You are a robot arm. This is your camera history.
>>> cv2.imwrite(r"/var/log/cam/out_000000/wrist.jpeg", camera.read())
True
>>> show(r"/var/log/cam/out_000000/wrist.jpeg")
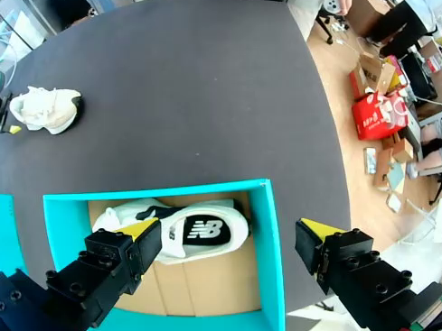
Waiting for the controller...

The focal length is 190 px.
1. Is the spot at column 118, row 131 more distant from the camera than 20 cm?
yes
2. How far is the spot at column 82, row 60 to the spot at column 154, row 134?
37.8 cm
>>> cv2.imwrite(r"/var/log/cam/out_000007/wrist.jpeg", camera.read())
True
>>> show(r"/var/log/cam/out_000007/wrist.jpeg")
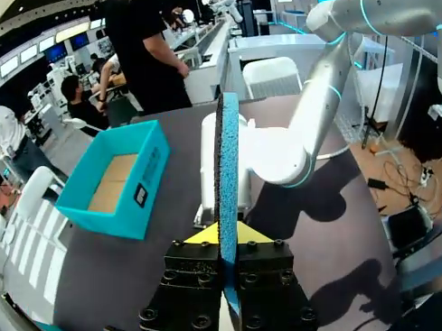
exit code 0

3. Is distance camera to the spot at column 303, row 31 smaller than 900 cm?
yes
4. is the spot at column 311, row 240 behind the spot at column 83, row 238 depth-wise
no
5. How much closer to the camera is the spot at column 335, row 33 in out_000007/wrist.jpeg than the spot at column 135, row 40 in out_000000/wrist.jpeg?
10.5 cm
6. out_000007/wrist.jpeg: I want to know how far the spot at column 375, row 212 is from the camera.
37.8 cm
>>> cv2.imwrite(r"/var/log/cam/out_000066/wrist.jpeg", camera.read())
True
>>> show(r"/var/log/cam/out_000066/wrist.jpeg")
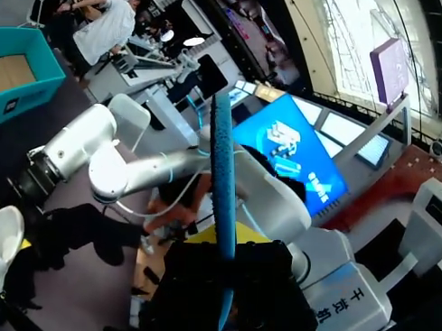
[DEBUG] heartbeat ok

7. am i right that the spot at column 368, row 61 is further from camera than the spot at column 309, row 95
no
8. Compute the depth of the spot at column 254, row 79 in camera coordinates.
669.6 cm
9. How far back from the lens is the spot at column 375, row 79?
133.3 cm
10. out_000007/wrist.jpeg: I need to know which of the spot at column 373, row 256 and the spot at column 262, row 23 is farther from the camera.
the spot at column 262, row 23
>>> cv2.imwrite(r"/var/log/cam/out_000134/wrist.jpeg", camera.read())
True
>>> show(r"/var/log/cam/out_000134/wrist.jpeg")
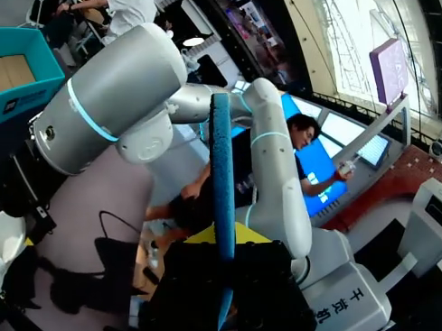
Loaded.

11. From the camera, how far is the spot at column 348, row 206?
204.3 cm
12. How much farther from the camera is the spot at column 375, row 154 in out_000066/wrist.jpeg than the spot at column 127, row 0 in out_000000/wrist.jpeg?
148.3 cm
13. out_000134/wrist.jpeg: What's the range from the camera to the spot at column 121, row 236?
58.4 cm
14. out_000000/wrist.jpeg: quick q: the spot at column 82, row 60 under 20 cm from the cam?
no
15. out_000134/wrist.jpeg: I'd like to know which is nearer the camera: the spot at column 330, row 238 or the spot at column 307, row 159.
the spot at column 330, row 238
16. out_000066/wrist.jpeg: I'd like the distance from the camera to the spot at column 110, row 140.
39.1 cm
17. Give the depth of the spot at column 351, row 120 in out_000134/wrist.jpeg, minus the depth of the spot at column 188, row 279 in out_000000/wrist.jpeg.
243.9 cm
